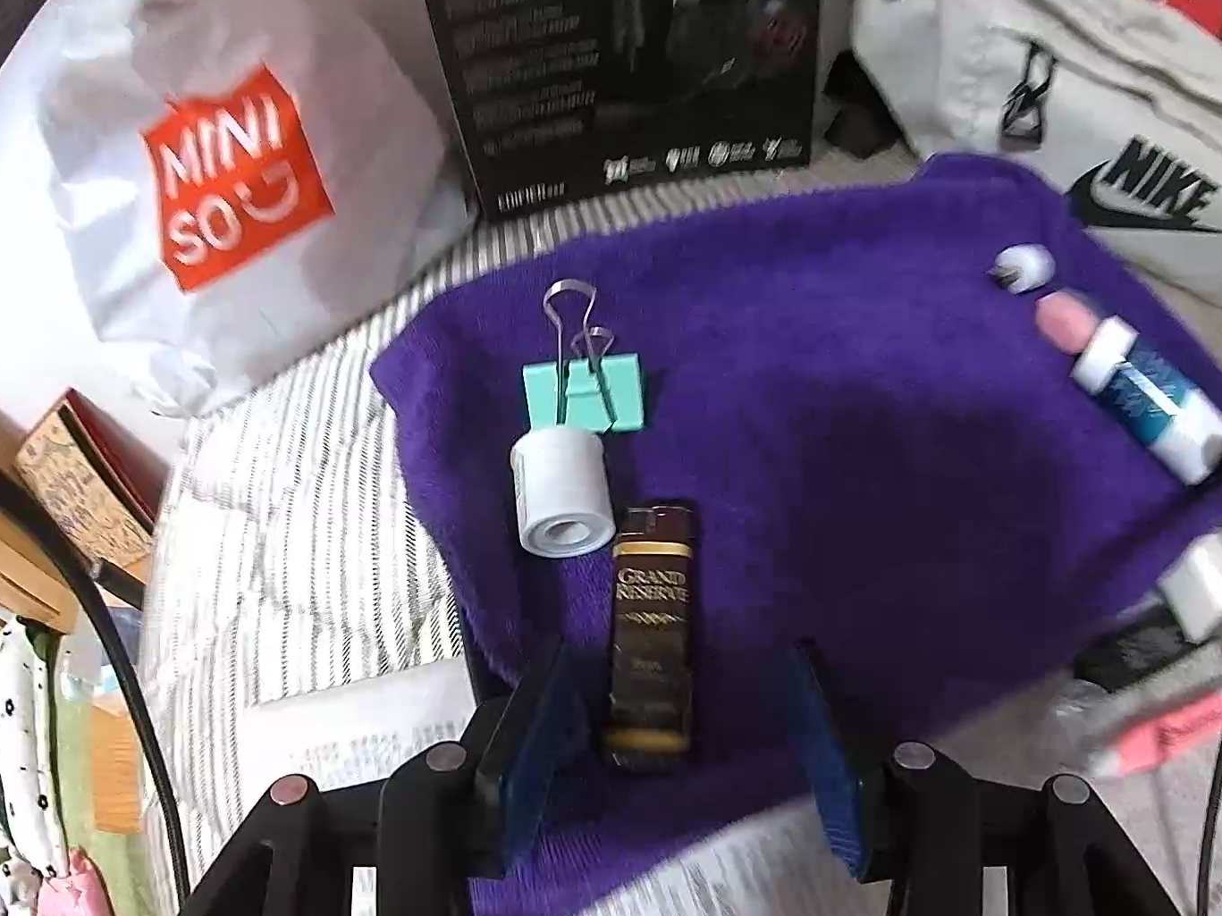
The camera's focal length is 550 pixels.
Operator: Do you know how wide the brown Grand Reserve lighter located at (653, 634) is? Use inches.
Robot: Roughly 1 inch
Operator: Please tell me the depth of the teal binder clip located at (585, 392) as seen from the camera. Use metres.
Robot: Roughly 0.19 metres
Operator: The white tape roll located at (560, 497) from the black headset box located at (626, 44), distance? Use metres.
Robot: Roughly 0.25 metres
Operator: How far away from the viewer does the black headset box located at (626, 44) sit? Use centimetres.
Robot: Roughly 21 centimetres
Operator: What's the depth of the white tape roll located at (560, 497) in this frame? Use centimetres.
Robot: Roughly 15 centimetres
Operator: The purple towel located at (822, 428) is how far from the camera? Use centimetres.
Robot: Roughly 19 centimetres
